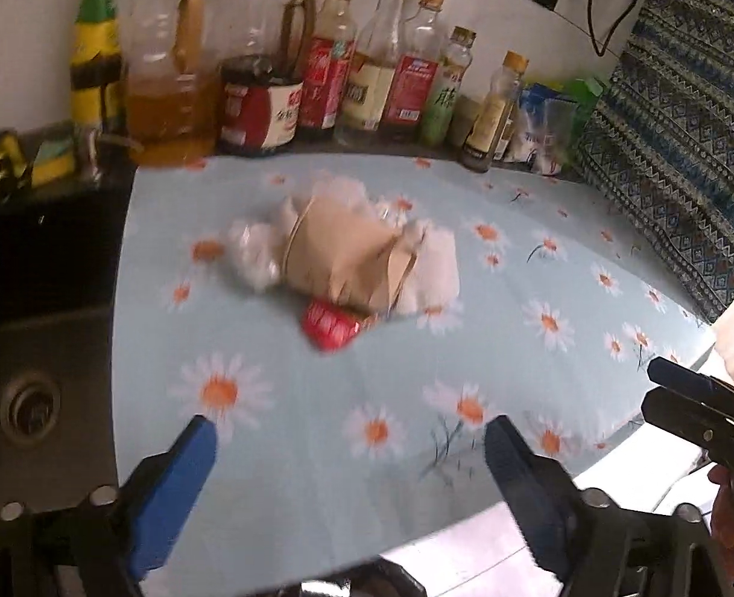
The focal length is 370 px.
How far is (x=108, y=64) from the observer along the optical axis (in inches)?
10.83

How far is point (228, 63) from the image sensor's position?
0.338 meters

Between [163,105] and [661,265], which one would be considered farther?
[661,265]

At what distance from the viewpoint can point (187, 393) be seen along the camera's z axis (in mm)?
211

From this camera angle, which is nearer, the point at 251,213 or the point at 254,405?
the point at 254,405

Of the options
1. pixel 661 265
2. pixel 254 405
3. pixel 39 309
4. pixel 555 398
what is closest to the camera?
pixel 254 405

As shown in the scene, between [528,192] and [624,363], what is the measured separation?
1.049 ft

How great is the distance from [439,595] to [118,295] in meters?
1.127

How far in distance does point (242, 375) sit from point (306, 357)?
0.046 meters

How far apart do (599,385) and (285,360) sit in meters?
0.292

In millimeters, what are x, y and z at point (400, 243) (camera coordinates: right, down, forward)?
(23, -38, 253)

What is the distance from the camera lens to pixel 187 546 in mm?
150

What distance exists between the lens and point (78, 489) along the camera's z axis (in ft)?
0.925

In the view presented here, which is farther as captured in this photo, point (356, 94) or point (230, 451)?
point (356, 94)

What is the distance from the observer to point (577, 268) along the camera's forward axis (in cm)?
43.4

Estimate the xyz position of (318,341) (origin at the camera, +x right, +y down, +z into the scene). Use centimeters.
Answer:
(-3.4, 3.0, 25.9)

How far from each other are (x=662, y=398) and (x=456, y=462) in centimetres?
14.1

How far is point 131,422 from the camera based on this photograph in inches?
7.30

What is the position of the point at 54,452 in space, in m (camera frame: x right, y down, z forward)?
(-0.370, 0.176, 0.296)

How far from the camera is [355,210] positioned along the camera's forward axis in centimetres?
29.4

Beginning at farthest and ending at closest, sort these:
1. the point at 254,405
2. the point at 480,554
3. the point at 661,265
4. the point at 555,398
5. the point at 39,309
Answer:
the point at 480,554
the point at 661,265
the point at 39,309
the point at 555,398
the point at 254,405

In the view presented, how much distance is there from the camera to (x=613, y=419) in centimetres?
28.2

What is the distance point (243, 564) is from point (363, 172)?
1.376 feet
